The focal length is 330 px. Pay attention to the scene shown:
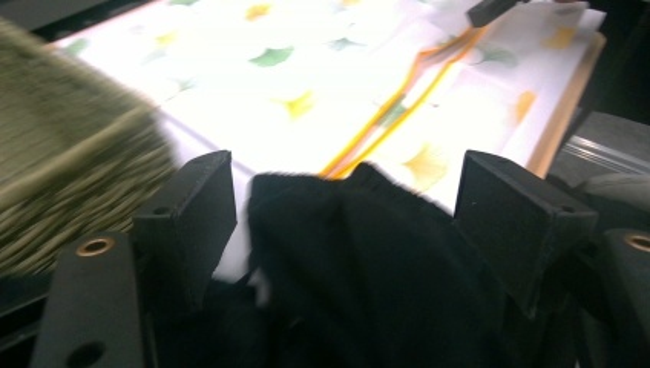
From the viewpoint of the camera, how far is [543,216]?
0.074 meters

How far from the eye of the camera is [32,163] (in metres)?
0.256

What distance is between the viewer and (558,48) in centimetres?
36.3

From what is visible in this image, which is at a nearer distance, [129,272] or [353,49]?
[129,272]

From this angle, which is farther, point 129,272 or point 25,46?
point 25,46

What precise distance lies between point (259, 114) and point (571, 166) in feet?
3.935

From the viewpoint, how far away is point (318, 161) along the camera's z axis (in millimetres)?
262

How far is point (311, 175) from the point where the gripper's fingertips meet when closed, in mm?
129

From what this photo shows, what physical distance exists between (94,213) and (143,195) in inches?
0.76

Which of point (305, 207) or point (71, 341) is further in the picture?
point (305, 207)

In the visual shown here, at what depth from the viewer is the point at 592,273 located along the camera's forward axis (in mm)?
67

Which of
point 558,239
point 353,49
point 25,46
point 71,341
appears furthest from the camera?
point 353,49

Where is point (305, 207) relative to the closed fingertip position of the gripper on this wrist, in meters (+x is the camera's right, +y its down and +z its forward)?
(-0.017, 0.019, 0.096)

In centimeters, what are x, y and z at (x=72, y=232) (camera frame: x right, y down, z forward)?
(-9.6, 1.8, 12.6)

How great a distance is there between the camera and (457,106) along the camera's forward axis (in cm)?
30.2

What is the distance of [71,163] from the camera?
0.113 metres

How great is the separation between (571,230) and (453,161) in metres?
0.195

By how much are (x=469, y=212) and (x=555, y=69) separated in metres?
0.327

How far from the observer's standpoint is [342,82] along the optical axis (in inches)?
12.97

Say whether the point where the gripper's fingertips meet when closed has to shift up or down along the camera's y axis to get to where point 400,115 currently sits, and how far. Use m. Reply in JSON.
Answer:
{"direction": "up", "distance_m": 0.056}

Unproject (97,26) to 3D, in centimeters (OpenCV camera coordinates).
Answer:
(-29.8, -20.6, 43.1)

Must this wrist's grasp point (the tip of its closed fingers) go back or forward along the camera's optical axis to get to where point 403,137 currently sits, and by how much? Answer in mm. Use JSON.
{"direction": "forward", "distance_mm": 170}

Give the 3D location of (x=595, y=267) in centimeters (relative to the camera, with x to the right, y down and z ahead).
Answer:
(5.5, 1.7, 6.7)

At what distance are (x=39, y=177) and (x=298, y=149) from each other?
0.181 metres

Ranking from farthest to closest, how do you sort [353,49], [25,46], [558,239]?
[353,49] > [25,46] > [558,239]

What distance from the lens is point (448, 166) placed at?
256 millimetres

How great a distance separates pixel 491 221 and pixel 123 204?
0.137m
